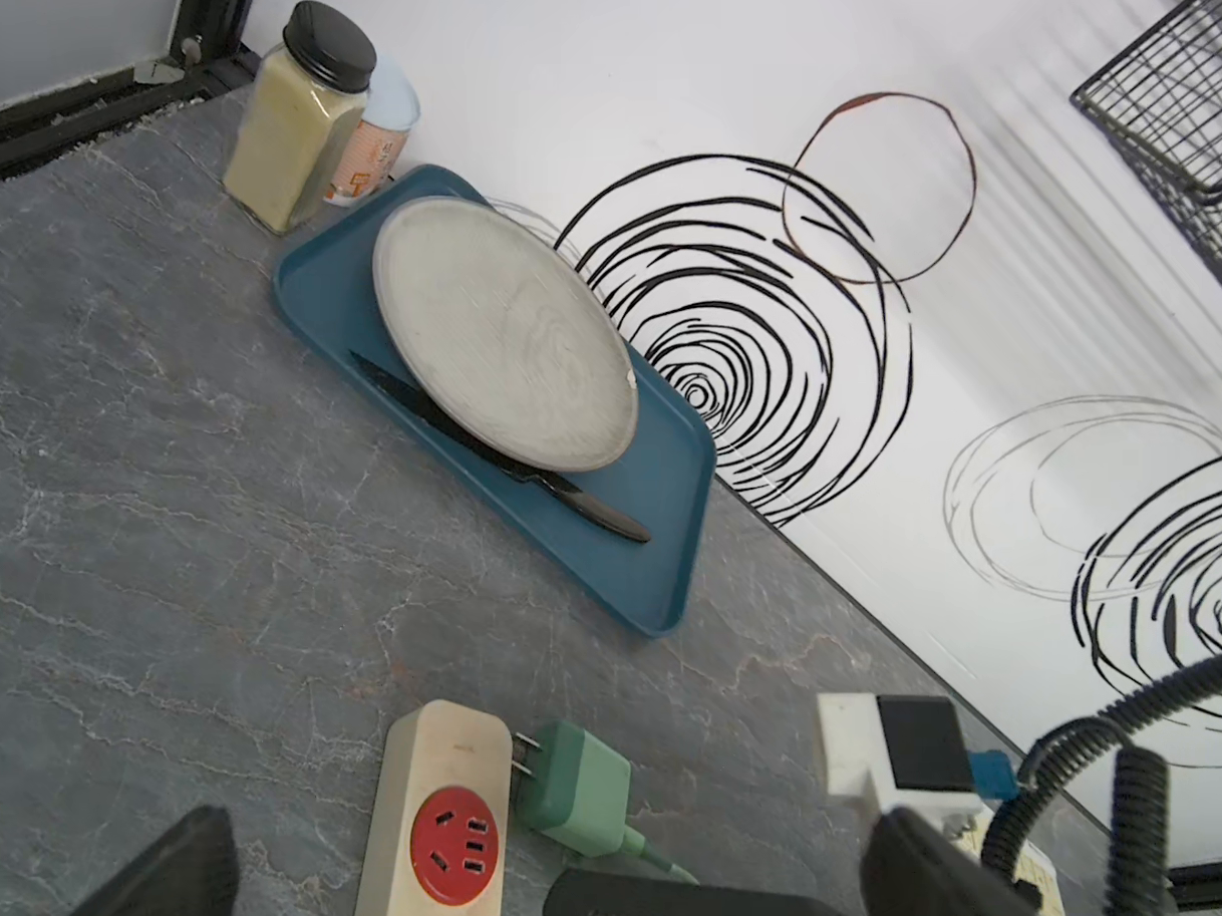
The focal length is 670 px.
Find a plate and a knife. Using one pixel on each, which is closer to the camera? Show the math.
Plate: pixel (506, 331), depth ≈ 45.1 cm
Knife: pixel (493, 454), depth ≈ 39.3 cm
Depths: 39.3 < 45.1
Answer: knife
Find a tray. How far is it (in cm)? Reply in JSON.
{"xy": [648, 508], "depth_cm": 46.7}
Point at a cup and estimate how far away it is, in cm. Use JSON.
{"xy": [383, 130], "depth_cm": 39.7}
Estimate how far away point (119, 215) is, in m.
0.328
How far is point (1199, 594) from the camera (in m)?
0.545
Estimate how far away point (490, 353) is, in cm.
43.1
